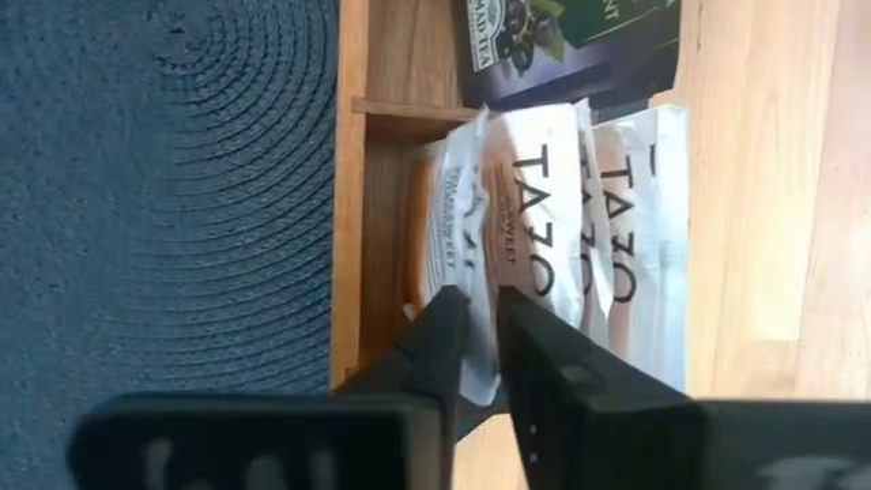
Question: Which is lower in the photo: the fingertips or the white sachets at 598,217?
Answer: The fingertips are lower in the photo.

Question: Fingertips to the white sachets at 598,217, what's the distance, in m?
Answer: I'd put it at 0.038 m.

